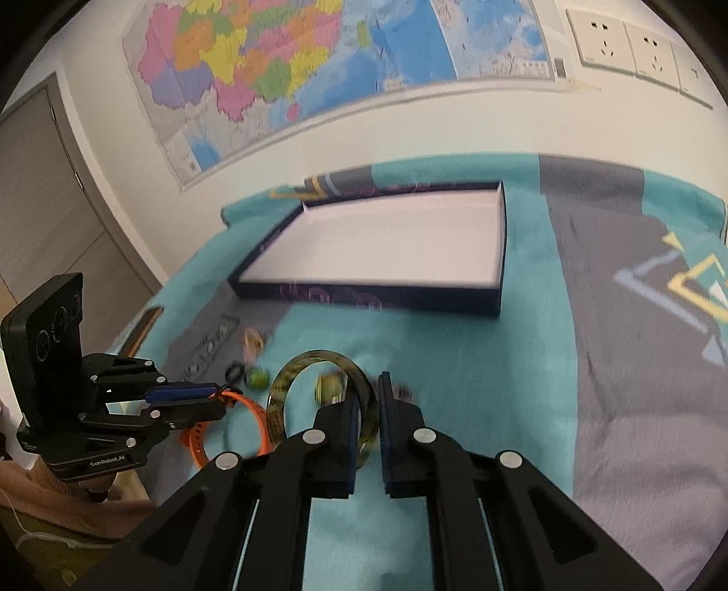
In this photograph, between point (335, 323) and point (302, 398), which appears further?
point (335, 323)

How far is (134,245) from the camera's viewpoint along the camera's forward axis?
1.048 metres

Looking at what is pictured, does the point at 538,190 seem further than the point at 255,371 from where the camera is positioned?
Yes

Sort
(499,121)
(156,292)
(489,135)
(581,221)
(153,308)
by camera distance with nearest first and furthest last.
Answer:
1. (581,221)
2. (499,121)
3. (489,135)
4. (153,308)
5. (156,292)

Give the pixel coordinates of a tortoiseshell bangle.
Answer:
(291, 378)

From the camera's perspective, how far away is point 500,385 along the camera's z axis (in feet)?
0.501

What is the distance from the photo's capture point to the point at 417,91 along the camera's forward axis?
0.959ft

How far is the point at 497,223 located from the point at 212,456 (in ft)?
1.151

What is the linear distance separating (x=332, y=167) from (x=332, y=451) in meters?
0.481

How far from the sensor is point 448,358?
18.0 cm

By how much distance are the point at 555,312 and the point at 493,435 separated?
0.105 meters

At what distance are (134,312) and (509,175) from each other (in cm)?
160.8

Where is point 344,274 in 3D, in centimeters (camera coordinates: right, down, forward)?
(-2.2, -4.1, 28.4)

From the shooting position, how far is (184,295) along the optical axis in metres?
0.406

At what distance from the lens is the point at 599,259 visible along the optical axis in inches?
7.17

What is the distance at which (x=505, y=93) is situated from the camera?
9.57 inches

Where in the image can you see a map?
(318,67)

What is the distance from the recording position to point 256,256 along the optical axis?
1.136ft

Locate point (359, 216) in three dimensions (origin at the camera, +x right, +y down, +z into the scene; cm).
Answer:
(-0.8, -13.7, 37.0)
